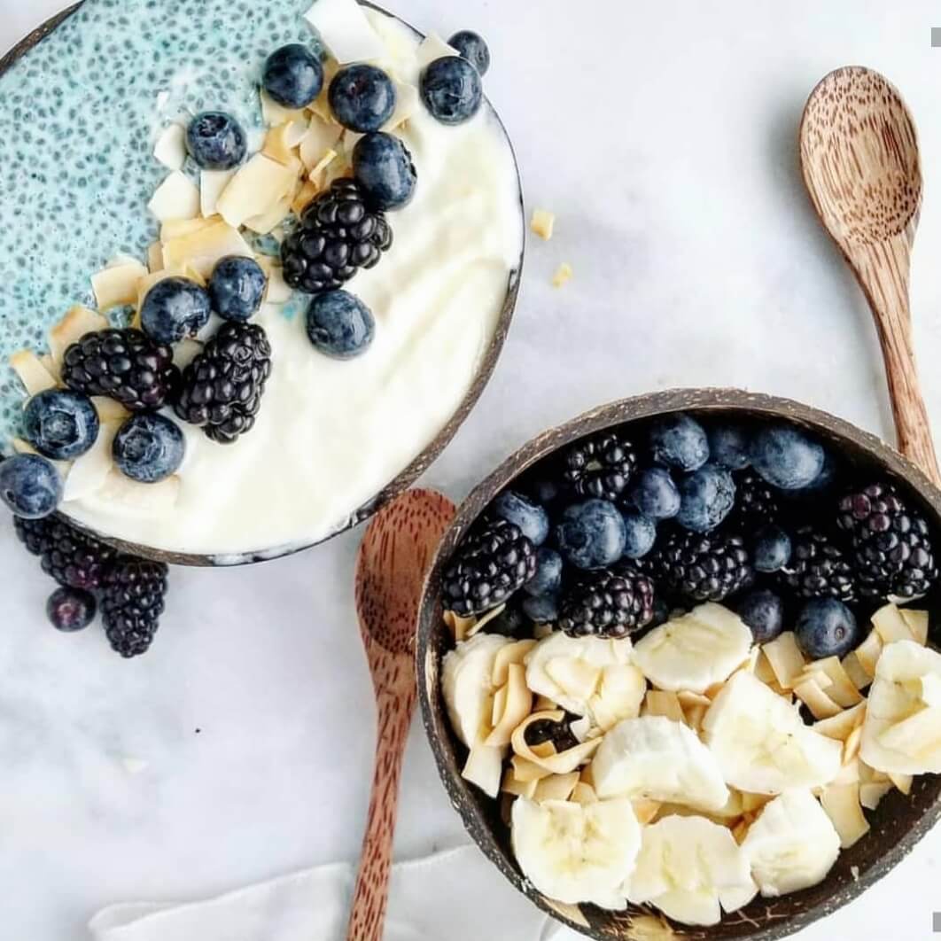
What's the depth of the blueberry located at 384,169 in this frame in inches?
about 15.8 in

how far away is the spot at pixel 300,244 from the camera in this shot
[inches]
about 15.9 in

How far is the blackberry located at 227,382 from where the picture was taken in inches?
about 15.6 in

Checking: how far is the banana slice located at 766,741 from my camera right now in inches?
about 16.4 in

Say the depth of the toasted coconut chip located at 555,758. [inches]
about 16.4 in

the depth at the spot at pixel 431,305 in inches?
about 16.4 in

Is the spot at pixel 904,293 more than 8 in from where the picture was taken? Yes or no?
yes

